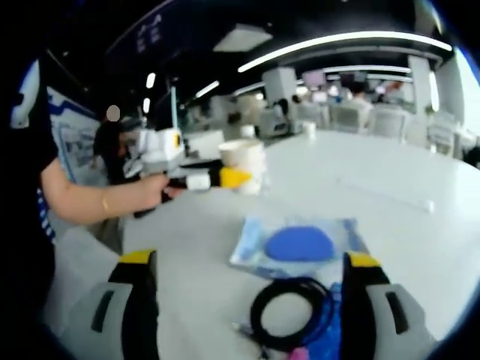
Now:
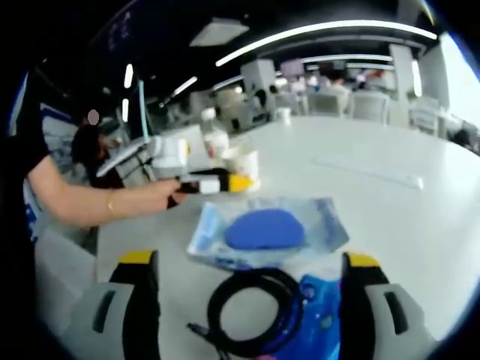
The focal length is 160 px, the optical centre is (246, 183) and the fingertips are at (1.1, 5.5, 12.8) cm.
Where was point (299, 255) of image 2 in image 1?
[329, 267]
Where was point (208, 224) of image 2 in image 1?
[249, 237]
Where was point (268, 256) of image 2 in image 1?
[304, 267]
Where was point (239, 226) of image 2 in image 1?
[278, 240]
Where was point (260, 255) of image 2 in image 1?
[297, 266]
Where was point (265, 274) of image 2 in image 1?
[301, 282]
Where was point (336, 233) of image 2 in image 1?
[359, 249]
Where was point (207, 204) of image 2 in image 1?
[247, 219]
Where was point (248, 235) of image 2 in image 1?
[286, 248]
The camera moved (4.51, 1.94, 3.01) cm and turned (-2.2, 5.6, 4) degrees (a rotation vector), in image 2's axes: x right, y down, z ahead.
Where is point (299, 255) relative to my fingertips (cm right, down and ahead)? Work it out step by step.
Match in image 1: (329, 267)
Lens distortion: too large to triangulate
Depth by eye ≈ 16.9 cm
Right of the camera ≈ 6.3 cm
Down from the camera ≈ 8.6 cm
From the fingertips = (right, down, depth) - fingertips = (6.3, 8.6, 16.9) - (1.1, 5.5, 12.8) = (5.2, 3.1, 4.1) cm
If I closed now, would that point be between the fingertips? no
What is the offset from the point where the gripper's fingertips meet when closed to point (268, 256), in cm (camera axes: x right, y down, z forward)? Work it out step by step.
Match in image 1: (304, 267)
Lens distortion: too large to triangulate
Depth by eye ≈ 18.1 cm
Right of the camera ≈ 2.8 cm
Down from the camera ≈ 9.0 cm
From the fingertips = (right, down, depth) - fingertips = (2.8, 9.0, 18.1) - (1.1, 5.5, 12.8) = (1.7, 3.5, 5.3) cm
If I closed now, would that point be between the fingertips? no
